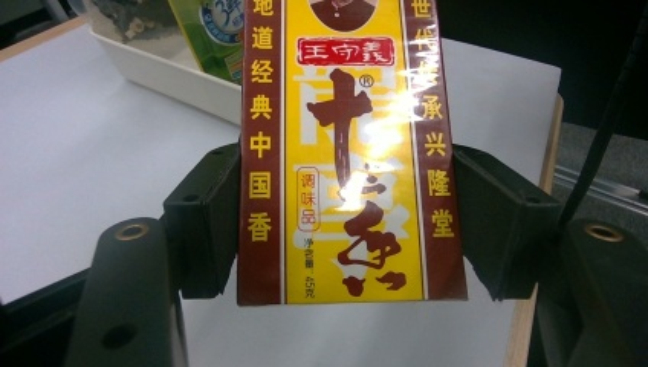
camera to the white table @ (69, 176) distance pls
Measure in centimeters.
Roughly 24.3 cm from the viewpoint.
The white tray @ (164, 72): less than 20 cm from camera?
No
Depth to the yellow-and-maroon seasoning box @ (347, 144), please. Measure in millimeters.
Approximately 85 mm.
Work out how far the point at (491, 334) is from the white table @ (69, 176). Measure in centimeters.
I get 29.6 cm.
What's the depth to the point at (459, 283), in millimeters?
The depth is 79 mm.
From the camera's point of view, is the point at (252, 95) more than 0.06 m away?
Yes
